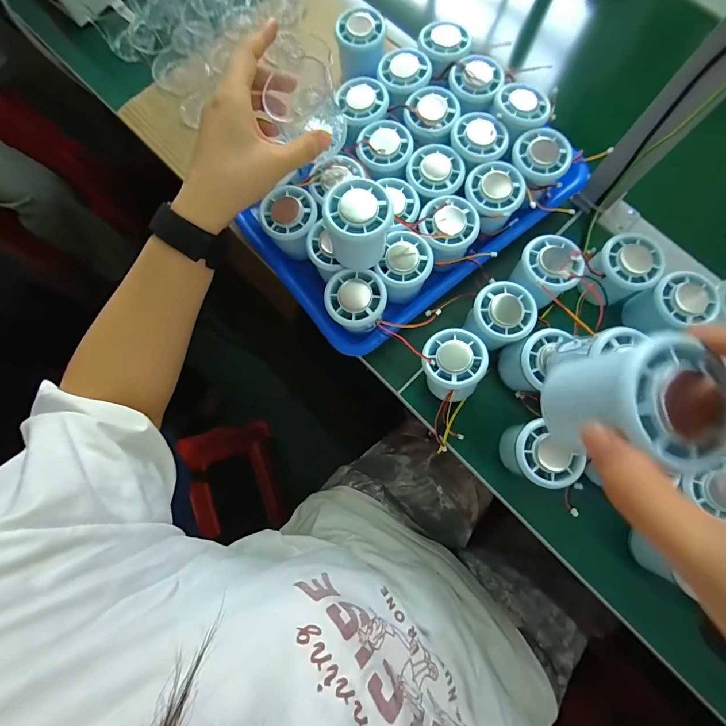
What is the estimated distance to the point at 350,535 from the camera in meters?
0.448

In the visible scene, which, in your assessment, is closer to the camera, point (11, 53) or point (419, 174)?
point (419, 174)

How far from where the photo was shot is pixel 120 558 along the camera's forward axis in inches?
9.18

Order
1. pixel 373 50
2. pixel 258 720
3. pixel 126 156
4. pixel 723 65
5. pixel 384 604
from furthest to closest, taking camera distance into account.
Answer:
pixel 126 156 → pixel 373 50 → pixel 384 604 → pixel 723 65 → pixel 258 720

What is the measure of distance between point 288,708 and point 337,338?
0.875 ft

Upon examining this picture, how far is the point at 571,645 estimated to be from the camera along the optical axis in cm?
45.6

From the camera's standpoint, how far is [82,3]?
447 millimetres

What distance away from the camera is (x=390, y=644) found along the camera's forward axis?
293mm

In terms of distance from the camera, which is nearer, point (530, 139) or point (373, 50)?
point (530, 139)

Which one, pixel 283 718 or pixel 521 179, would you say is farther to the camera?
pixel 521 179

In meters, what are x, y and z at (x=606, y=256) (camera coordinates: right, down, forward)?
(0.232, -0.102, 0.342)

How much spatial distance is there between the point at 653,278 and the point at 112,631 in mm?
481

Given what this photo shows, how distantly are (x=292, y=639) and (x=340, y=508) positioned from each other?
0.265m

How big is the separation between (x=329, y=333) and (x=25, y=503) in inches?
9.66

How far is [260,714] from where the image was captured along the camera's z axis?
18.5cm

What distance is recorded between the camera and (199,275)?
31.9 centimetres

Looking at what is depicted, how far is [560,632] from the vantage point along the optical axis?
458 mm

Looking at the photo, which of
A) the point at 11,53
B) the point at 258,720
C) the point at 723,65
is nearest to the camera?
the point at 258,720

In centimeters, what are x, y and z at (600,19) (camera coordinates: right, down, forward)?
(49.3, -71.2, 74.5)

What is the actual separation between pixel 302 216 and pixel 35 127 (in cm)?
103.0

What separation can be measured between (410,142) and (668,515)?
1.216 feet

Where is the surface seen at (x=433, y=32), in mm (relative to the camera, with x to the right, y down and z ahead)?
(75, -350, 382)

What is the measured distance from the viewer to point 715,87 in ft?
0.834
